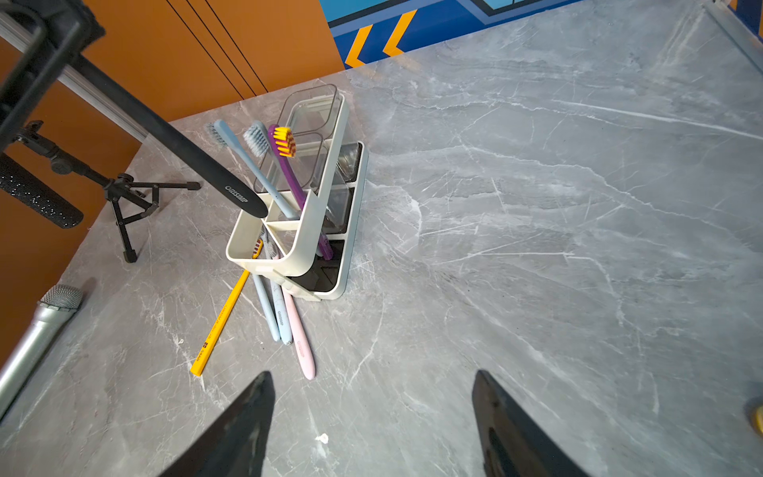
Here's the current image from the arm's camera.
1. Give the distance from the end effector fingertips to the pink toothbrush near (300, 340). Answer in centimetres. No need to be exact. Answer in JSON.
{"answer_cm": 24}
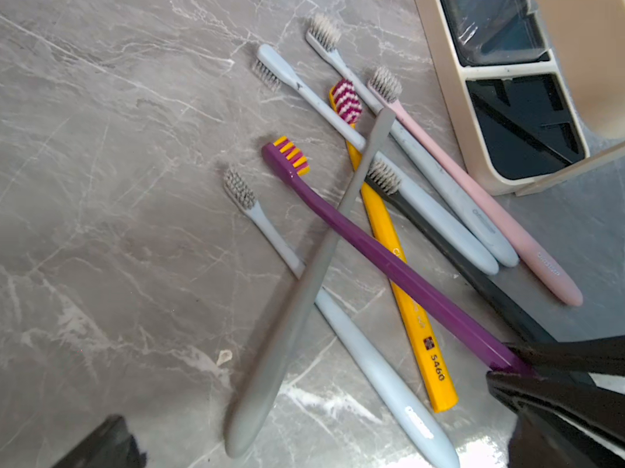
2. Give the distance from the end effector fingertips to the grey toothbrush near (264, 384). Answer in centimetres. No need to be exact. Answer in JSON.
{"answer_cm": 10}
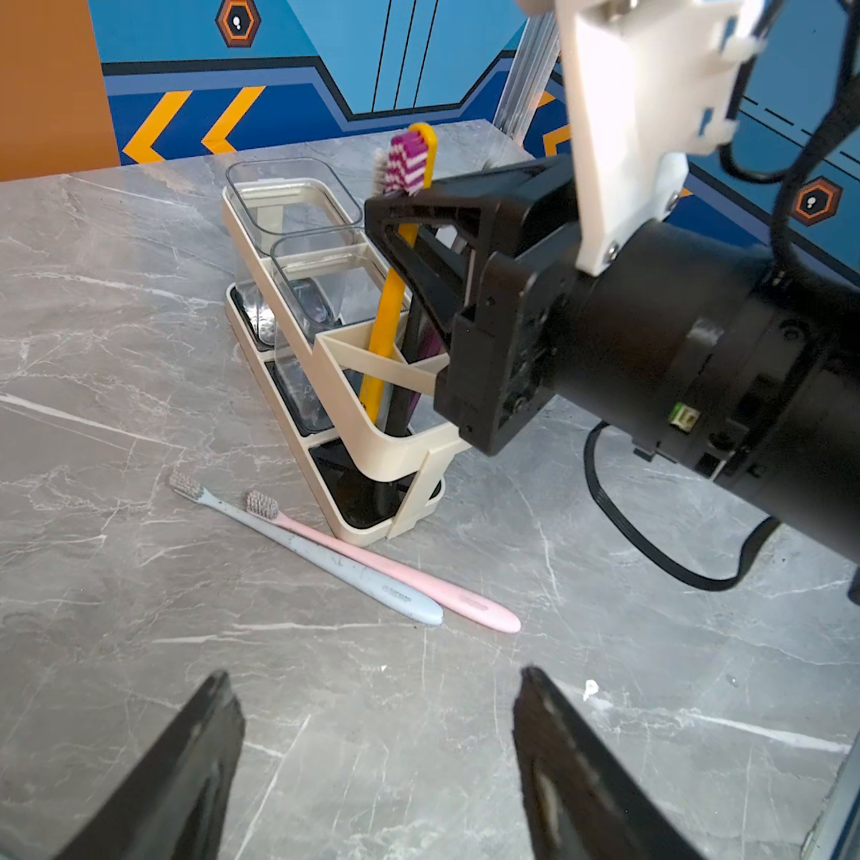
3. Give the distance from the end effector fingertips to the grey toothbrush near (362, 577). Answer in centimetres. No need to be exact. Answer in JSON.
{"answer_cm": 20}
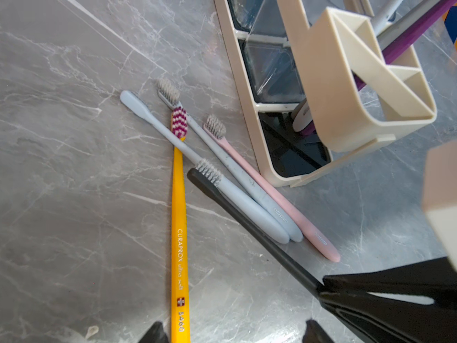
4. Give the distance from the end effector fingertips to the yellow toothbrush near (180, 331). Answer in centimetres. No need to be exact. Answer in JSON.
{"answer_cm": 9}
